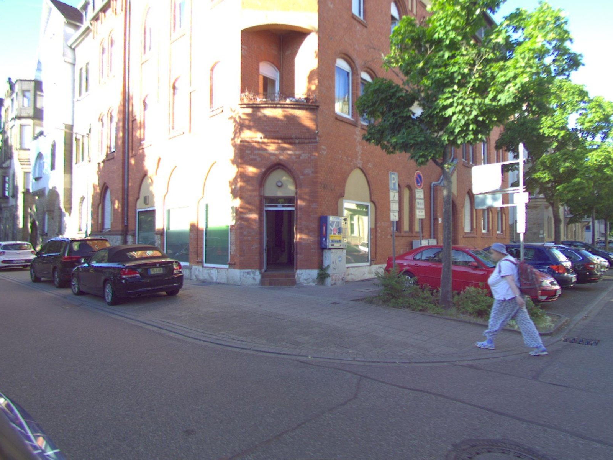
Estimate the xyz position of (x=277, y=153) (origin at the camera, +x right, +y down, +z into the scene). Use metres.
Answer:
(-0.92, -2.37, 12.21)

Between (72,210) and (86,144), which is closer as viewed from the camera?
(86,144)

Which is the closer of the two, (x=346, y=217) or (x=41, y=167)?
(x=346, y=217)

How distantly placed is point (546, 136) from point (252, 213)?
1427cm

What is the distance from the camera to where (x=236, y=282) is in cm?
1224

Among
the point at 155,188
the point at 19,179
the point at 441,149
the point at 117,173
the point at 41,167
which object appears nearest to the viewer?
the point at 441,149

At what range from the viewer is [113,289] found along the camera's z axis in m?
9.38

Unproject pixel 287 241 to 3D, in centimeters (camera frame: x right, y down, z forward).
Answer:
(-87, 56, 1854)

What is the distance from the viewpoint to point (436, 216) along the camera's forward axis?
58.6 feet

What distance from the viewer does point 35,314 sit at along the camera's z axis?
341 inches

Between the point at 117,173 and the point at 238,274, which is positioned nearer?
the point at 238,274

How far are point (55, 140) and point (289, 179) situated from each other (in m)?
20.5

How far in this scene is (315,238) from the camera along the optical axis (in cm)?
1213

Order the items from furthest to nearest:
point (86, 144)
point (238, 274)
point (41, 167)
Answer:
1. point (41, 167)
2. point (86, 144)
3. point (238, 274)

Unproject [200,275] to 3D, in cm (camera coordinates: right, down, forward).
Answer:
(-373, 154, 1371)

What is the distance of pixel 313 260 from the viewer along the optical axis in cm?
1212

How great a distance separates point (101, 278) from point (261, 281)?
4388 millimetres

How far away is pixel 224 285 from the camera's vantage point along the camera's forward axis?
1258 cm

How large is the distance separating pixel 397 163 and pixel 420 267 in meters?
6.41

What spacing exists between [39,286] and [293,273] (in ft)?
30.6

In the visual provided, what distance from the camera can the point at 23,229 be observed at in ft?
110

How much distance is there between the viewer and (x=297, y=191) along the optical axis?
1229 cm

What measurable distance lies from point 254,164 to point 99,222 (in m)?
12.2
